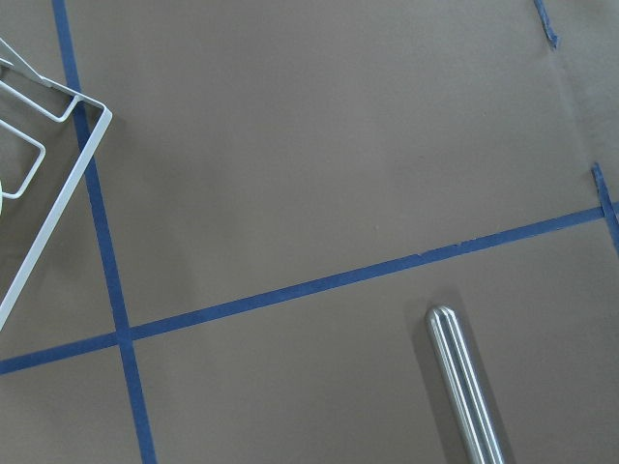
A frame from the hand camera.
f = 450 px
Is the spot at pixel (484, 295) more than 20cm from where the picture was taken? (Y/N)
Y
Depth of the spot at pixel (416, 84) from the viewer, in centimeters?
37.4cm
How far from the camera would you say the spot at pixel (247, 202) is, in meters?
0.351m
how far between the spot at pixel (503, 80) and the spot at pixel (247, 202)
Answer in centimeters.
23.8cm
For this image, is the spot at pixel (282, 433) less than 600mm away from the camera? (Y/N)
Y
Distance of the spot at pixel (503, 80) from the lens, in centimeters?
37.9cm
